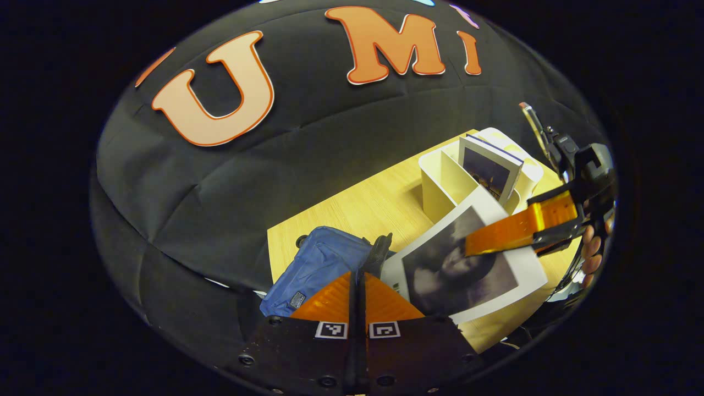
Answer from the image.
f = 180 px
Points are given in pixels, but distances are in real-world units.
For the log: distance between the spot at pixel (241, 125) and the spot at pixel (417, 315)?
approx. 491 mm
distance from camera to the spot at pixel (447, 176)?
approx. 430 mm
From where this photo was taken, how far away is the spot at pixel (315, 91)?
approx. 340 mm
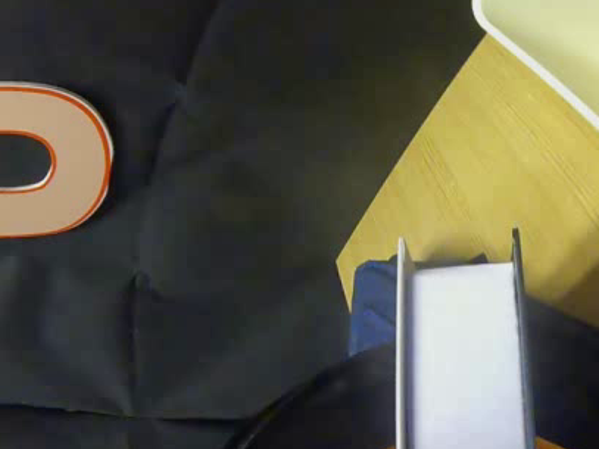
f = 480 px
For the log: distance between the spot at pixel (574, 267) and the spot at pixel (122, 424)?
approx. 732 mm
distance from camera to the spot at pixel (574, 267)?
approx. 352 mm
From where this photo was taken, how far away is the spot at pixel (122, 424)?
approx. 695 mm
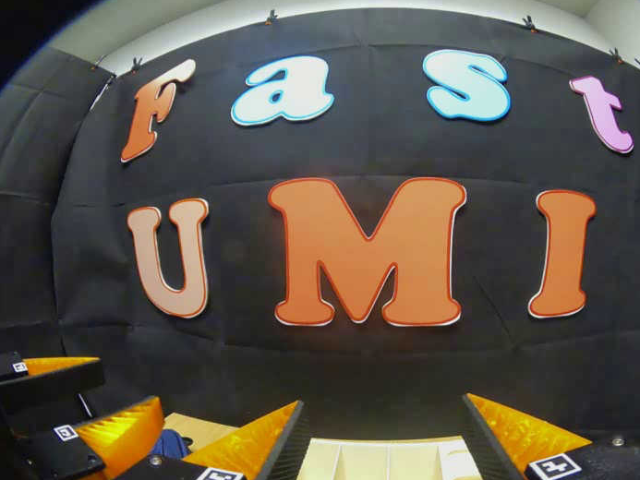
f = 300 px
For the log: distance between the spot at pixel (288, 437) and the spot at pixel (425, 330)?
approx. 451 mm
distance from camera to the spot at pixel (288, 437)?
approx. 101 mm
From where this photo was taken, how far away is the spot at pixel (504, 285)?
approx. 449 mm
